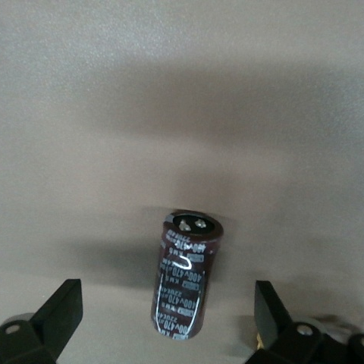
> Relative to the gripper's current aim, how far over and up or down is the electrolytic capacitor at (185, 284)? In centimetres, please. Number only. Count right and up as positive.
+1.0, +1.5
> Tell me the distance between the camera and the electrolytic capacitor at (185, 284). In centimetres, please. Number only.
14.4
